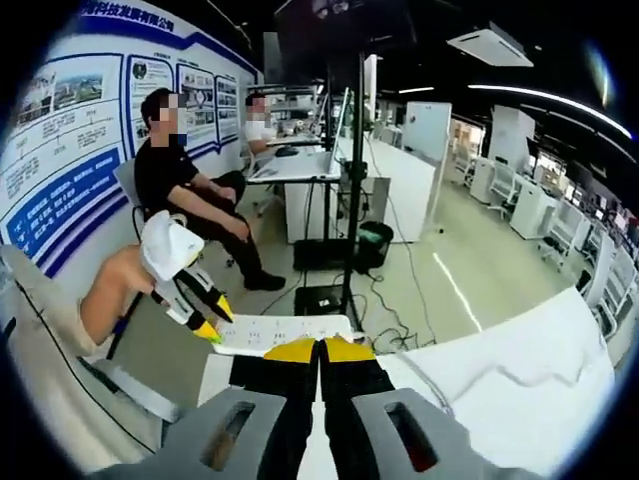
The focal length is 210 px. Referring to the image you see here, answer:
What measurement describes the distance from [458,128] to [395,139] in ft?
5.317

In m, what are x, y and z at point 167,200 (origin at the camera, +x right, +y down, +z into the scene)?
(-0.706, -0.199, 0.781)

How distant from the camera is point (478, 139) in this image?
10.936 feet

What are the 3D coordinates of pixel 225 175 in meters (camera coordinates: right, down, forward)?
(-0.593, -0.429, 1.192)

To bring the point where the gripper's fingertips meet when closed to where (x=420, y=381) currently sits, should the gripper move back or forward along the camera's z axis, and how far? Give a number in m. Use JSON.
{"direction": "forward", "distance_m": 0.112}

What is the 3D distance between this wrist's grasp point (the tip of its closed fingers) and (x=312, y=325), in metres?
0.214

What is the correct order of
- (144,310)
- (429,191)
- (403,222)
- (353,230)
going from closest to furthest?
(353,230) → (144,310) → (429,191) → (403,222)

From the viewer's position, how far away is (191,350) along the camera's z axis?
95.7cm

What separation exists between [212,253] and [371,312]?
1417mm

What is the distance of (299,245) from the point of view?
1.743m

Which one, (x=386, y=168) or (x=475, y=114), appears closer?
(x=386, y=168)

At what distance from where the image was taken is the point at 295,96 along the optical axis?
3.611 m

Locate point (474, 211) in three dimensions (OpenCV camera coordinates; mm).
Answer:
(2425, -494, 2590)

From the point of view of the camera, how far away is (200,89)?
5.795 feet

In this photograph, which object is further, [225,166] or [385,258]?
[225,166]

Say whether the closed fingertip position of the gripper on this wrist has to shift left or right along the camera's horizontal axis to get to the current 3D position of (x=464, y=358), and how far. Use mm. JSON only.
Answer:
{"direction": "right", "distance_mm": 240}

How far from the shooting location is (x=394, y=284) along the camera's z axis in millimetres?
1429

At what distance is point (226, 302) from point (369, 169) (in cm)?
144.5

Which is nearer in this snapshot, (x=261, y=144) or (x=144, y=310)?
(x=144, y=310)

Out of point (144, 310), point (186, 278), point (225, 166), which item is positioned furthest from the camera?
point (225, 166)

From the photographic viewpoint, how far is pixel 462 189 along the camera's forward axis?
3.477m

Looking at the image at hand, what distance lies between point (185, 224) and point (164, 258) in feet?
2.791

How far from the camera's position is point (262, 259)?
5.505 feet

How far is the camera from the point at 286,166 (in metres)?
0.671

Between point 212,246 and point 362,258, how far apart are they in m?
1.364

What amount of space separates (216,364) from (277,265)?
136.7cm

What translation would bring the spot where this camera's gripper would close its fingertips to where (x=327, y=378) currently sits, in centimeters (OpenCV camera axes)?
(-0.8, -0.6, -6.2)
